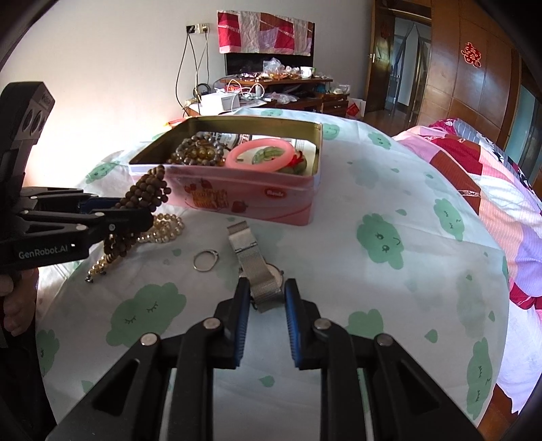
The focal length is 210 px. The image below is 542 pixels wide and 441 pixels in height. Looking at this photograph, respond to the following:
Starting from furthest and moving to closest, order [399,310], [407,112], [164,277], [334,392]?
[407,112], [164,277], [399,310], [334,392]

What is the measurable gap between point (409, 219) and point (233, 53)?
5.072 feet

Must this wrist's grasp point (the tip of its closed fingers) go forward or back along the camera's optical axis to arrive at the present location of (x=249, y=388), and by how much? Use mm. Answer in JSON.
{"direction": "back", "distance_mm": 36}

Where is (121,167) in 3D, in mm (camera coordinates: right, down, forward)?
(-208, -92, 240)

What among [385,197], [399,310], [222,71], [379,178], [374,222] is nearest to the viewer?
[399,310]

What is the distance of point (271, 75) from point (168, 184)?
4.604 feet

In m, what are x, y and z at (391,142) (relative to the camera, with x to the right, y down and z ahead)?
(0.226, -0.158, 0.296)

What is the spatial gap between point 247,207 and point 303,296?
88 mm

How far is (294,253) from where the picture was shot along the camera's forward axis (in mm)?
160

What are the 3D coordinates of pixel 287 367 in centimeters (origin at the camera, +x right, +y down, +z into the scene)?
(1.3, 7.9, 10.2)

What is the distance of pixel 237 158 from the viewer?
9.02 inches

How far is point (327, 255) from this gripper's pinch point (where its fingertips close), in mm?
58

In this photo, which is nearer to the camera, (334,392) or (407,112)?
(334,392)

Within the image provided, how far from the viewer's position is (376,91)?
2.388 m

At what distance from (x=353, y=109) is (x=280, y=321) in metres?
2.767

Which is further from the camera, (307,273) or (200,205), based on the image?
(200,205)

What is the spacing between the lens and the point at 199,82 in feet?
3.839

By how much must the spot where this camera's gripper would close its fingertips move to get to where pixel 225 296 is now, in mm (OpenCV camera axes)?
(-28, 8, 6)

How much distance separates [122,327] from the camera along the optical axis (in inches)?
4.40

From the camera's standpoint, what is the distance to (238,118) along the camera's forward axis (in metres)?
0.261

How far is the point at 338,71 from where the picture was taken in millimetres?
1771

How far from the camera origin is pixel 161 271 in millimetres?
148

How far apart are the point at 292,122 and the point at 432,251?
8.90 inches

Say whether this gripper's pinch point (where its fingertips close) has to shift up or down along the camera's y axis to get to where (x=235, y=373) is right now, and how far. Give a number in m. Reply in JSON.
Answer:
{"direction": "down", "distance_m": 0.046}

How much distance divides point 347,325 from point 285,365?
48 mm

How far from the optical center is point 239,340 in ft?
0.239

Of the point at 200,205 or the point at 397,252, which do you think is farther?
the point at 200,205
